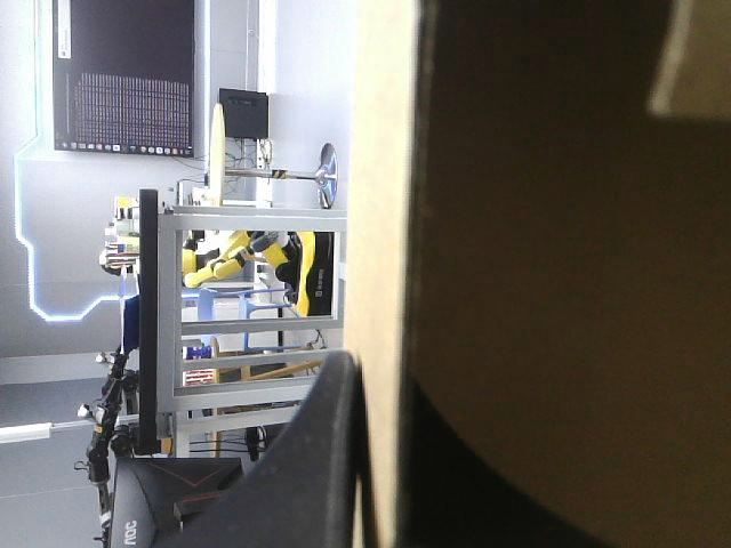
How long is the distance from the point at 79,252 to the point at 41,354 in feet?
3.010

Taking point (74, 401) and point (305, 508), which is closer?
point (305, 508)

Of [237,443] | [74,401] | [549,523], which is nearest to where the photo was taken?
[549,523]

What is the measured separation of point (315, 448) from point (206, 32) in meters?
5.566

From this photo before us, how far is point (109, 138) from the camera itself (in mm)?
4871

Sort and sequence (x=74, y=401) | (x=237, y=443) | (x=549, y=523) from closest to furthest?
(x=549, y=523), (x=237, y=443), (x=74, y=401)

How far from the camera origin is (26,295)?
15.629 ft

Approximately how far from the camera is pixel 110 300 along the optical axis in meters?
5.014

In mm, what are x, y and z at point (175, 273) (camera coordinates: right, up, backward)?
(-654, -97, -1993)

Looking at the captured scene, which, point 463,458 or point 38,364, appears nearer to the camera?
point 463,458

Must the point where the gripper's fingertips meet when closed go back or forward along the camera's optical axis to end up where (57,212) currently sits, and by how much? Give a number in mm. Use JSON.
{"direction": "forward", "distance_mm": 4650}

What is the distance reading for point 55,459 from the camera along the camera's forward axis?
381.2cm

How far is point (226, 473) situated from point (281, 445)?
1.724 metres

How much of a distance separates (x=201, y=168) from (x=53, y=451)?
2561mm

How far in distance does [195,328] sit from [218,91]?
285.3 cm

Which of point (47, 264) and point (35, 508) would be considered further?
point (47, 264)

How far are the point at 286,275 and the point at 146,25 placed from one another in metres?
2.476

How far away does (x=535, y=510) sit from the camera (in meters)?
0.065

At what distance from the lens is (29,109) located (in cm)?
462.3

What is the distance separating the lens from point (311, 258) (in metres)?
4.124

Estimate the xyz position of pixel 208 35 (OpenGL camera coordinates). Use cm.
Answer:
(-137.4, 189.2, -511.6)

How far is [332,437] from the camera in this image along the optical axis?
0.273 ft

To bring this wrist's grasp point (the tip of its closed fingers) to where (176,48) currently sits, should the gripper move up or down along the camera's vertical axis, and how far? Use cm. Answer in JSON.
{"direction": "up", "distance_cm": 177.0}

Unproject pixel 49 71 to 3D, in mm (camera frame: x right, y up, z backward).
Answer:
(-2530, 1422, -4639)

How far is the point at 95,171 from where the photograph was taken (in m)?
4.851

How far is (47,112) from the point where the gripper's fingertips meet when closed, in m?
5.351

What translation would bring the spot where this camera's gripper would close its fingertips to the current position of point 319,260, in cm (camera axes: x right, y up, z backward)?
(-31.0, -7.8, -401.1)
